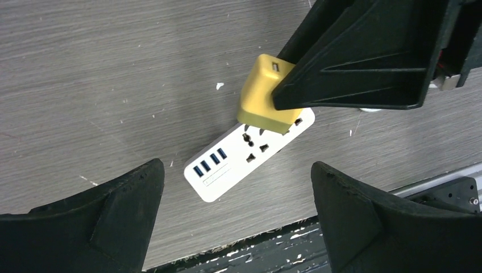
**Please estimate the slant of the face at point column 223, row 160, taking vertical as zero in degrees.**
~88°

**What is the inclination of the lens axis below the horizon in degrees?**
~78°

